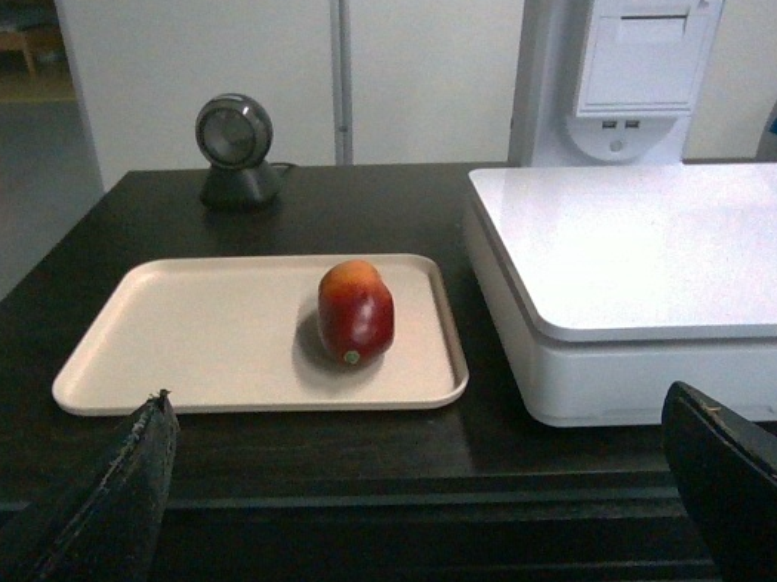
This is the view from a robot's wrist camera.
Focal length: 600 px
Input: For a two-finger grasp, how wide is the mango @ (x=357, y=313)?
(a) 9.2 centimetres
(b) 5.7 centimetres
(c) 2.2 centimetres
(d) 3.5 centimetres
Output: (b)
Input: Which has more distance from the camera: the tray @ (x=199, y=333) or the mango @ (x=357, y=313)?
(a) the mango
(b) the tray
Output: (b)
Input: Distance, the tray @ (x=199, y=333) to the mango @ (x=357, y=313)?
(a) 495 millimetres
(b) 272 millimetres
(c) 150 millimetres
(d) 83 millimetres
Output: (c)
